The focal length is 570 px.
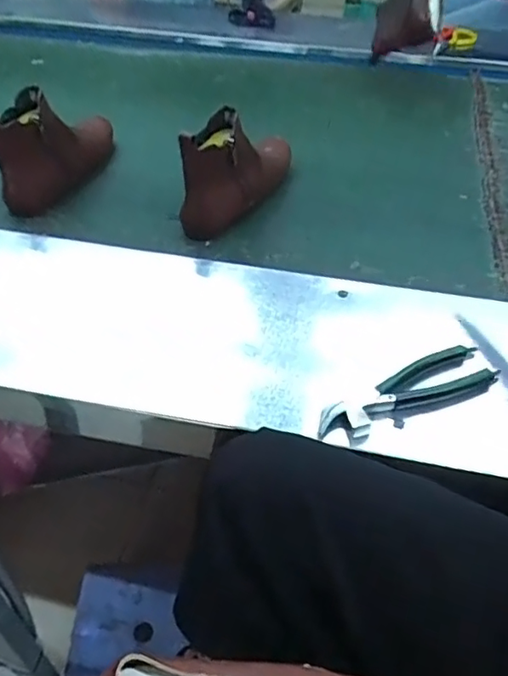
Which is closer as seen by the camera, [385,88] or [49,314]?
[49,314]

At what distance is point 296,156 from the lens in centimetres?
107.7

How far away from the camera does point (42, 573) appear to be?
1.155m

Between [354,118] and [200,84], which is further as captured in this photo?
[200,84]

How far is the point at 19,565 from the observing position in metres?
1.141

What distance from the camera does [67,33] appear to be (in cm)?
127.2

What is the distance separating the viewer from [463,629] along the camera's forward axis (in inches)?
16.56

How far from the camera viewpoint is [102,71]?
115.6 cm

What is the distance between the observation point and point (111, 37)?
127.2 cm

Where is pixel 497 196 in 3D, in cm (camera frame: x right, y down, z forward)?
(36.8, -21.4, 84.9)

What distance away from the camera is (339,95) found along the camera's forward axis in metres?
1.041

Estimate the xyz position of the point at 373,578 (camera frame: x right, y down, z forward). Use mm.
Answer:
(93, 185, 445)

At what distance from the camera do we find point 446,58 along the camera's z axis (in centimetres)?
117.4

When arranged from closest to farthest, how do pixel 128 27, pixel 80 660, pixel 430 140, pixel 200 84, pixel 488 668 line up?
pixel 488 668 → pixel 80 660 → pixel 430 140 → pixel 200 84 → pixel 128 27

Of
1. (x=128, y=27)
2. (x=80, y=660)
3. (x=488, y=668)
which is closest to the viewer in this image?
(x=488, y=668)

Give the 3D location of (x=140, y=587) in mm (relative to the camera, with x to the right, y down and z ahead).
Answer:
(-180, 399, 929)

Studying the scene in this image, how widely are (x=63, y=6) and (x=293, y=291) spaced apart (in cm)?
121.2

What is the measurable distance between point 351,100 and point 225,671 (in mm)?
983

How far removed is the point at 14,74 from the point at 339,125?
0.692 m

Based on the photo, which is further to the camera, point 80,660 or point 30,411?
point 80,660

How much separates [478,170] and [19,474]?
0.941m

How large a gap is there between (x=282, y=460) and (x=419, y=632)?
0.529 ft

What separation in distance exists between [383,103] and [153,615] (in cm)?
94.4
